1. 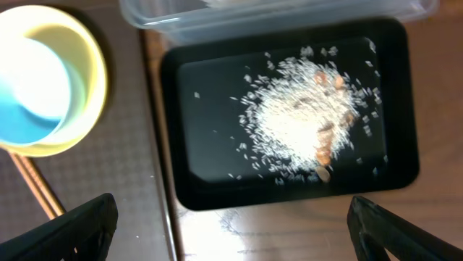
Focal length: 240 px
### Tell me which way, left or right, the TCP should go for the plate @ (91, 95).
Left.

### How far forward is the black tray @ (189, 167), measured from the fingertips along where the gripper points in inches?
7.3 in.

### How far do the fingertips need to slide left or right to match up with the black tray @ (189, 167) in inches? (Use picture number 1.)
Left by 2.1 in.

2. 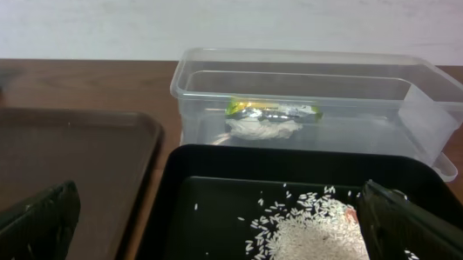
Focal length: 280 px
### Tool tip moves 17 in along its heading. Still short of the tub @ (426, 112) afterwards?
Nope.

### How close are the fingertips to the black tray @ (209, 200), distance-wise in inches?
8.5 in.

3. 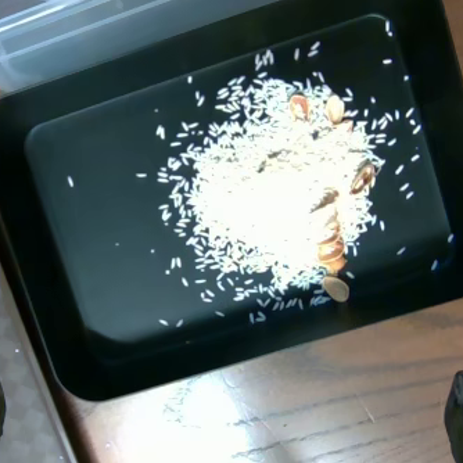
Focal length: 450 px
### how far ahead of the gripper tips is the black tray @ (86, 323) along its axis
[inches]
7.2 in.

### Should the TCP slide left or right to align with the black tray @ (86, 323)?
Left.

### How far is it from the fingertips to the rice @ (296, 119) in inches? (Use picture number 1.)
8.6 in.

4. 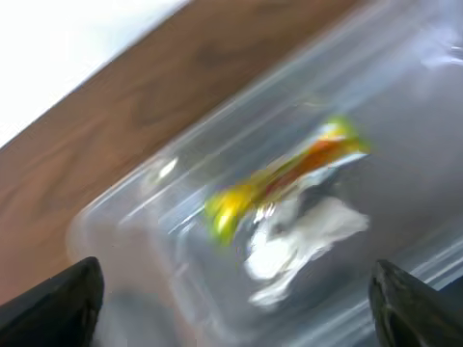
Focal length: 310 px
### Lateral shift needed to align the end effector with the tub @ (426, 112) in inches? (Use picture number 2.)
Right by 8.4 in.

